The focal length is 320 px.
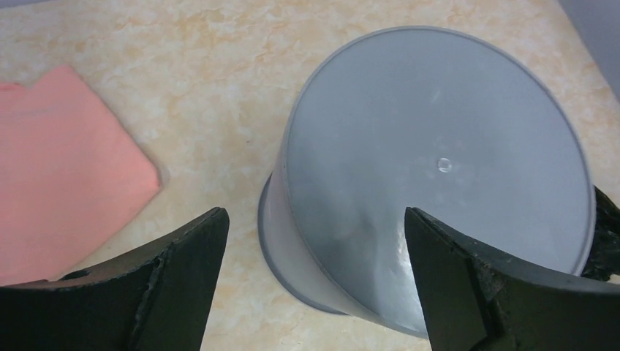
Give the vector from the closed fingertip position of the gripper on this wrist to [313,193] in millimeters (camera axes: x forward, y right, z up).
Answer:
(22, -1, 10)

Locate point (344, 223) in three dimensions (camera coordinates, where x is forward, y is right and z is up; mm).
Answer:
(170, 16, -26)

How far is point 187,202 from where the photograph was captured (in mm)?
424

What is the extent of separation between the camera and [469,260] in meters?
0.090

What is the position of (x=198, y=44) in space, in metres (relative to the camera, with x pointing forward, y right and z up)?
(0.489, -0.182, 0.203)

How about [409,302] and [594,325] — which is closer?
[594,325]

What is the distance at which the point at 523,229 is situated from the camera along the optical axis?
0.588 feet

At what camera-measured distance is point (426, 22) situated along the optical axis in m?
0.557

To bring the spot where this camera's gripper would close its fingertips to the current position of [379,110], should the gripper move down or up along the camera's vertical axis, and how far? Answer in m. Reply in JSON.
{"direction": "up", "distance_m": 0.058}

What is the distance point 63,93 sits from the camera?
1.394 ft

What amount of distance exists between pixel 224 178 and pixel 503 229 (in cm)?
35.1

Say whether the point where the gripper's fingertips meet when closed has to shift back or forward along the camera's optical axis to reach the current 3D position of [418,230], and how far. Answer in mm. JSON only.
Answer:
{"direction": "back", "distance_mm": 18}

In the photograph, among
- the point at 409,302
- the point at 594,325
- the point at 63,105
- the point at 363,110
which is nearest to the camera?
the point at 594,325

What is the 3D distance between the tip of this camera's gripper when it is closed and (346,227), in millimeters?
28

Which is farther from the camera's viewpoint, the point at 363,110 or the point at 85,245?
the point at 85,245

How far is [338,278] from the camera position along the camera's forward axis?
162 mm

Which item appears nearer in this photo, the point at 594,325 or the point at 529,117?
the point at 594,325

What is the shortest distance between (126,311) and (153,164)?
38.5cm

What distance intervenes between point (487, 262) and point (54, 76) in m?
0.560

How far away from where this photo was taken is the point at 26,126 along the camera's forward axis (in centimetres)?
40.0

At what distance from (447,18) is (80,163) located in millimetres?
622

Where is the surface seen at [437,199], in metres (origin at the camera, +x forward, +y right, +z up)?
(0.178, 0.069, -0.014)

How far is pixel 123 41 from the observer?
475 mm

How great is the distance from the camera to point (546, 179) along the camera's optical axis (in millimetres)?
189

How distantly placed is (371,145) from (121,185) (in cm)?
35.4

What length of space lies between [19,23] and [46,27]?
0.036m

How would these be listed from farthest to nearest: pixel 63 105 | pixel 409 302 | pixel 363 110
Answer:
1. pixel 63 105
2. pixel 363 110
3. pixel 409 302
